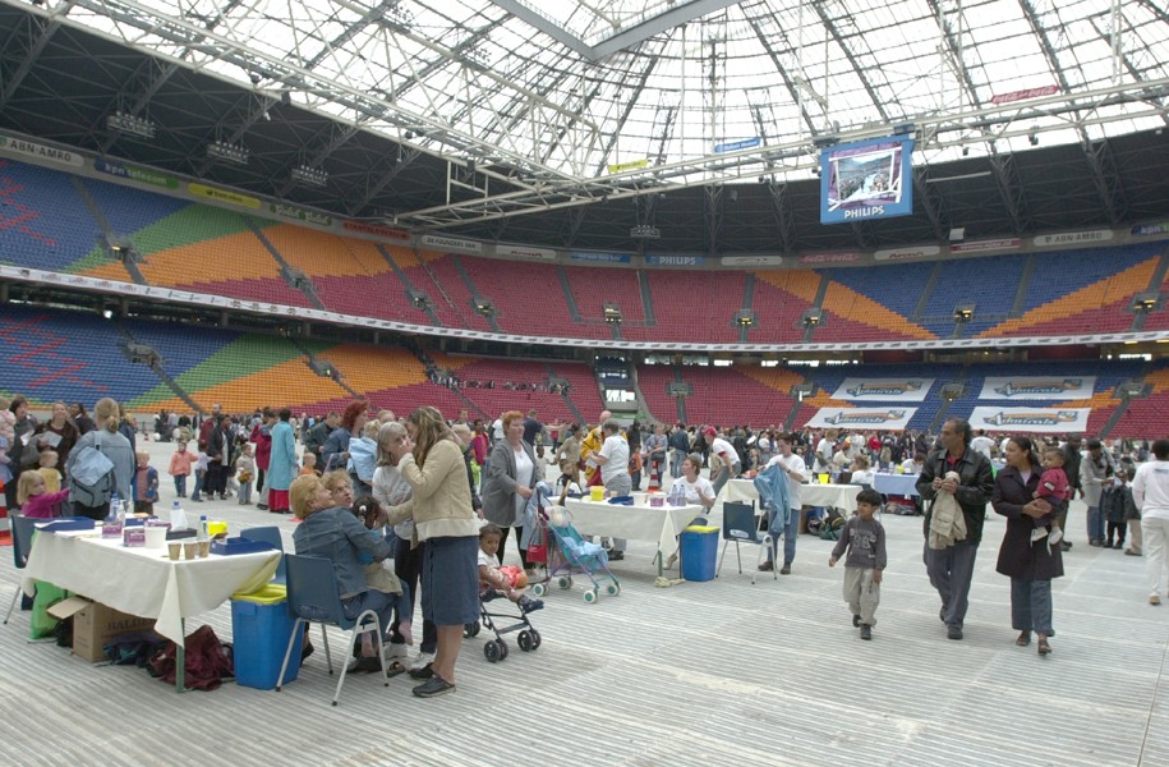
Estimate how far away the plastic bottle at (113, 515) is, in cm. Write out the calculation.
Opposite edges: (116, 492), (105, 538)
Actual size ≈ 37.1 cm
Size in the image = √((116 − 105)² + (538 − 492)²) = 47 px
Focal length ≈ 780 px
Depth = focal length × actual size ÷ size in the image = 780 × 37.1 ÷ 47 = 615.7 cm
